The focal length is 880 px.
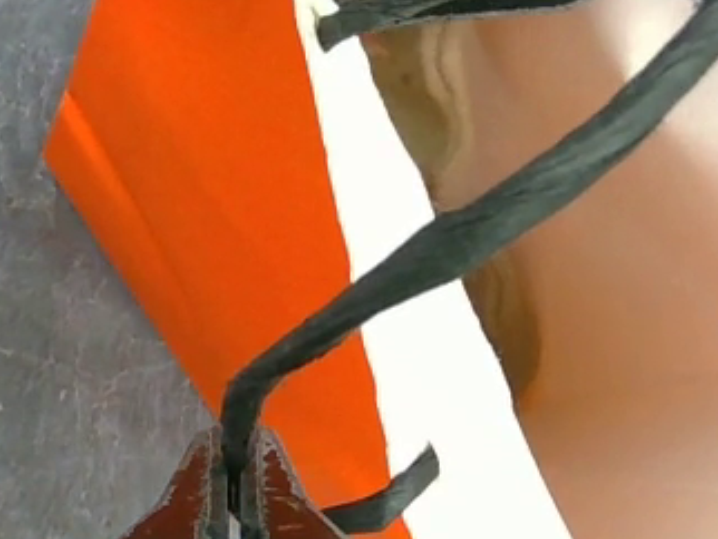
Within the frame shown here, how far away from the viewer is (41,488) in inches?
13.34

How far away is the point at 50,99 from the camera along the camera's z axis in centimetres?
37.8

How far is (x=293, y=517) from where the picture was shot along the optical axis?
0.102m

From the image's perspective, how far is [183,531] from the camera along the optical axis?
0.312 feet

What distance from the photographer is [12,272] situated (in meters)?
0.354

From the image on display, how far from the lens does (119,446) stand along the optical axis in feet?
1.164

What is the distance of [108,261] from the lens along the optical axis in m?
0.370

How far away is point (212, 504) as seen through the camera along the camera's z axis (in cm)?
10.7

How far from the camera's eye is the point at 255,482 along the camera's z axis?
116 mm
